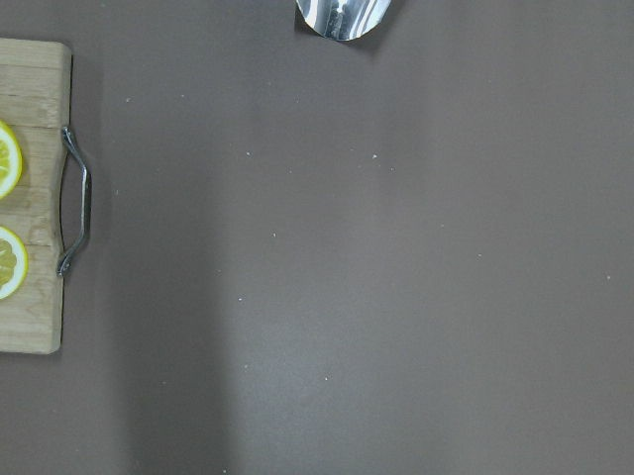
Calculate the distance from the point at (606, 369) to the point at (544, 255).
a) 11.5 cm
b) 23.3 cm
a
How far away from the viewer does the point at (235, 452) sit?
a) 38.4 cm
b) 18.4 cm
a
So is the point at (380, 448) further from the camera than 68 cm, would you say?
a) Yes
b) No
b
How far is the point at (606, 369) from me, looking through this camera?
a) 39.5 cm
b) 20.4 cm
a
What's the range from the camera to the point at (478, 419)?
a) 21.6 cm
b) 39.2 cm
b
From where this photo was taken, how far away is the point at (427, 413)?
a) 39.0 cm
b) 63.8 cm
a
